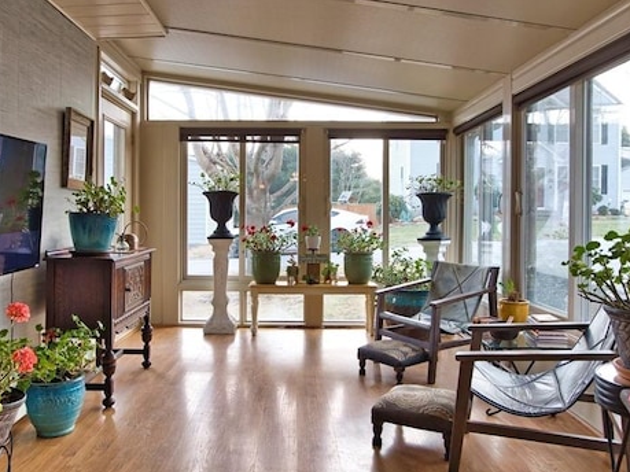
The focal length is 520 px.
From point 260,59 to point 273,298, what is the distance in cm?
246

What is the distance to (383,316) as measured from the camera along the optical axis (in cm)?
407

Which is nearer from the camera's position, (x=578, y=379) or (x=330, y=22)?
(x=578, y=379)

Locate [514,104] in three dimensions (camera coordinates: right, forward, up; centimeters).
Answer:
(150, 389, 99)

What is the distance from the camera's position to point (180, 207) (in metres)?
5.40

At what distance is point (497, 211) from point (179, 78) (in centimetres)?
346

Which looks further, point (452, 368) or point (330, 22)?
point (452, 368)

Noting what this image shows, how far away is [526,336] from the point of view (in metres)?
3.37

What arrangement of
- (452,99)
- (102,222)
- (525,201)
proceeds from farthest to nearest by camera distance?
(452,99) > (525,201) > (102,222)

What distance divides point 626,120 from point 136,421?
3.18 metres

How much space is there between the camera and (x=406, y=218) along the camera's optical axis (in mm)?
5510

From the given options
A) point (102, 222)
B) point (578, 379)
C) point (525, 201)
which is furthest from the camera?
point (525, 201)

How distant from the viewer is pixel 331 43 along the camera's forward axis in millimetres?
3757

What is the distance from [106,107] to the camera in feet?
14.5

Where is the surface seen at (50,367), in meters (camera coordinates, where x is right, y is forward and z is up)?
(-1.36, 2.64, -0.67)

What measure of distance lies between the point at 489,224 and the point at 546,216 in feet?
3.66

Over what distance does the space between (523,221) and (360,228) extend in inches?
73.8

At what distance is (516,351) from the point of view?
2.32 metres

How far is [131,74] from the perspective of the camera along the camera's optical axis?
492cm

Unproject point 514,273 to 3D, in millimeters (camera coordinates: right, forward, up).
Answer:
(1479, 3892, -277)

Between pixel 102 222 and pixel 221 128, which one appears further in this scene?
pixel 221 128

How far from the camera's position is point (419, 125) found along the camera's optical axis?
542 centimetres

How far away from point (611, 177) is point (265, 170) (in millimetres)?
3349
